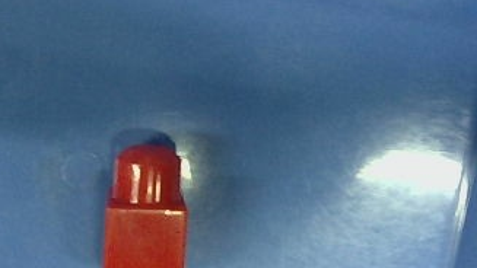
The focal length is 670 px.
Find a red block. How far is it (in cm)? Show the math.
Location: (145, 213)
Endpoints: (105, 220), (185, 224)
Size in pixels = sqrt((185 - 105)^2 + (224 - 220)^2) = 80 px
Real size ≈ 3.0 cm
Depth = focal length * real size / size in pixels = 670 * 3.0 / 80 = 25.1 cm
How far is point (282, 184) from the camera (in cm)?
29.4
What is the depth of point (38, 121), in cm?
27.6
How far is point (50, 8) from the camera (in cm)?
27.0
